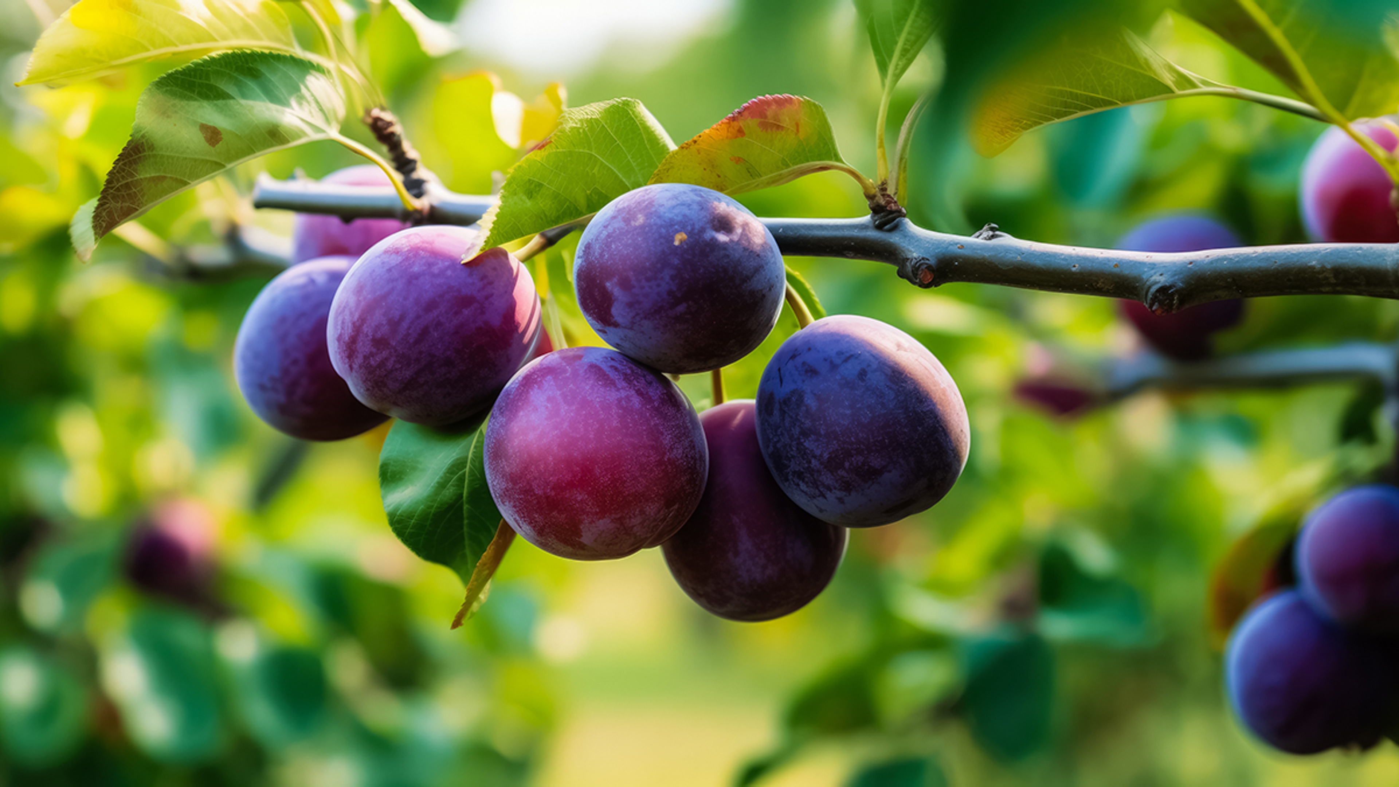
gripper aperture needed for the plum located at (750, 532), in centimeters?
I'd put it at 4.3 centimeters.
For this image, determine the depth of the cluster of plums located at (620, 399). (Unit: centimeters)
The cluster of plums located at (620, 399) sits about 24.6 centimeters away.
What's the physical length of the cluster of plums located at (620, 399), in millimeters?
Roughly 161 millimeters.
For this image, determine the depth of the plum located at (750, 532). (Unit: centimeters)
It's 26.9 centimeters away.
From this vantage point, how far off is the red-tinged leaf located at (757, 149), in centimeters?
That's 25.5 centimeters.
